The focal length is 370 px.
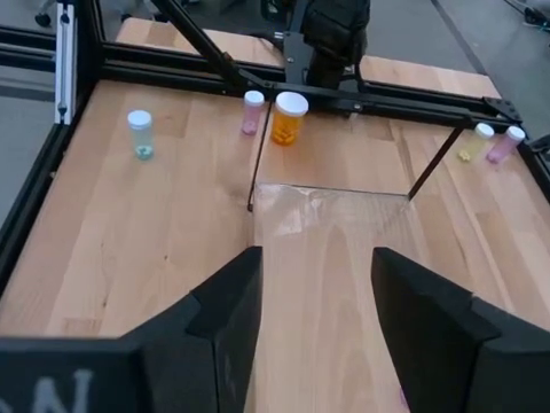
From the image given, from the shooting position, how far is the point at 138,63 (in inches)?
23.53

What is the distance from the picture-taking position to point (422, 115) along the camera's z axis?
647mm

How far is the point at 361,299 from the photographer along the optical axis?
0.37 m

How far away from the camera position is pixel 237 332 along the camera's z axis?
7.8cm

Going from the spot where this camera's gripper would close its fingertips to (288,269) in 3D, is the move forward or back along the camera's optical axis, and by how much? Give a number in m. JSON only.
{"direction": "forward", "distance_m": 0.270}

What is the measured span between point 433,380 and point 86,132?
0.54 meters

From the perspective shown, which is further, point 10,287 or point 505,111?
point 505,111

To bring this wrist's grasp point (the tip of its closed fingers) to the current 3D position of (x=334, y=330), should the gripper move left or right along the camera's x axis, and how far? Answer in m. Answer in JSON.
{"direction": "right", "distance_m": 0.043}

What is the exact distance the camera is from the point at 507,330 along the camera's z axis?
0.199 ft

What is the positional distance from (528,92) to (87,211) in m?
3.10

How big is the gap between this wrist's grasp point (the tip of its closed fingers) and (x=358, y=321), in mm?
273

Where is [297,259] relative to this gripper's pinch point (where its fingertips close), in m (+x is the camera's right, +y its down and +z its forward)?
(0.011, 0.037, 0.278)

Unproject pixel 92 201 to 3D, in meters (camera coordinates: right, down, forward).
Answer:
(-0.215, -0.006, 0.439)

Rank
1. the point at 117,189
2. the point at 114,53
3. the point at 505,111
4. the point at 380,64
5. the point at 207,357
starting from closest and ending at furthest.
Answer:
the point at 207,357 → the point at 117,189 → the point at 114,53 → the point at 505,111 → the point at 380,64

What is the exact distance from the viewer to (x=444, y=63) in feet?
8.65

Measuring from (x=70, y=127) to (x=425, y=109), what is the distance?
1.853ft

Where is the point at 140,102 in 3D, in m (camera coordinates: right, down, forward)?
(-0.202, -0.155, 0.559)

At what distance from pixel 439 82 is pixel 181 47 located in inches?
20.30

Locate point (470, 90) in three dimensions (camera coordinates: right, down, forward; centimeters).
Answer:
(40.6, -24.2, 76.1)

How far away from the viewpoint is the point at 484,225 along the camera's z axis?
529mm

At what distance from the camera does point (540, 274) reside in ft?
1.61

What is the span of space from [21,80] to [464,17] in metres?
3.45

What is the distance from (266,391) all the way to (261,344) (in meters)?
0.04

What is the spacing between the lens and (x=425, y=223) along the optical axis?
51.2 cm

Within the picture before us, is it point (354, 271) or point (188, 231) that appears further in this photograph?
point (188, 231)

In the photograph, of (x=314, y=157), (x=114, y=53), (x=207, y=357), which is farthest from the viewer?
(x=114, y=53)
